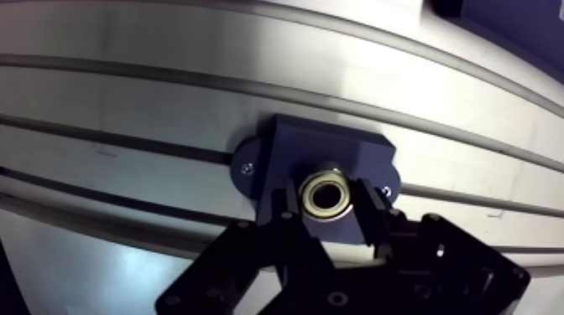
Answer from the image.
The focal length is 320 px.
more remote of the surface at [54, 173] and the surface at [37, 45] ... surface at [54, 173]
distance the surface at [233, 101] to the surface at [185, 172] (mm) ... 60
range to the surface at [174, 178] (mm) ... 219
